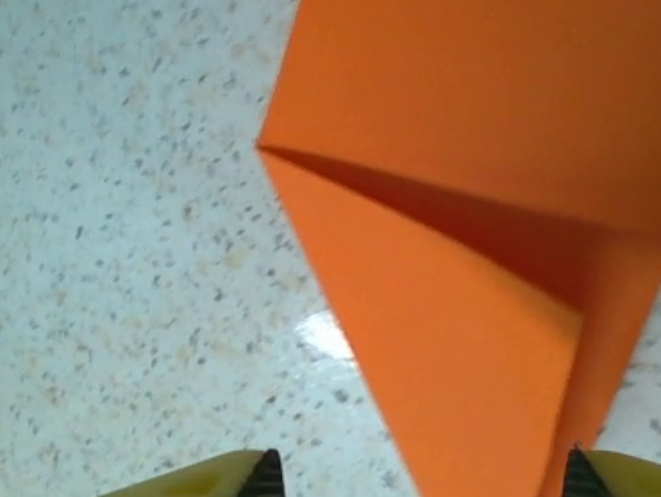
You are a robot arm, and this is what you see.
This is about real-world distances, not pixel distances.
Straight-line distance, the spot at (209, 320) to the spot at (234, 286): 1.4 cm.
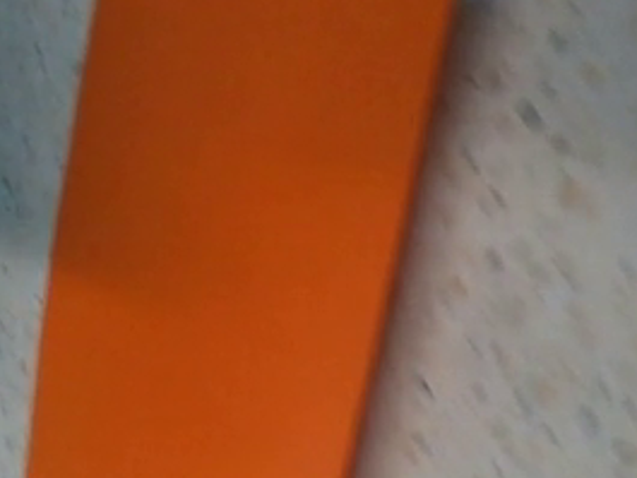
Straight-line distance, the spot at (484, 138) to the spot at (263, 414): 7.1 cm.
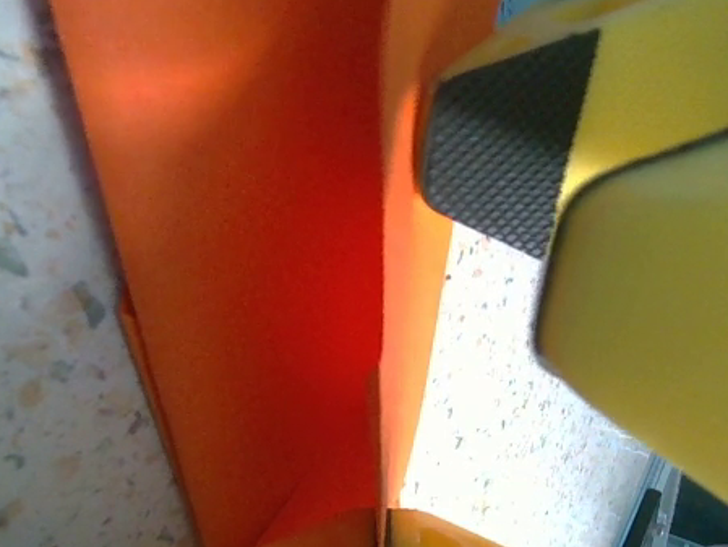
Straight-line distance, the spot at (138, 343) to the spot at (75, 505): 1.7 cm.
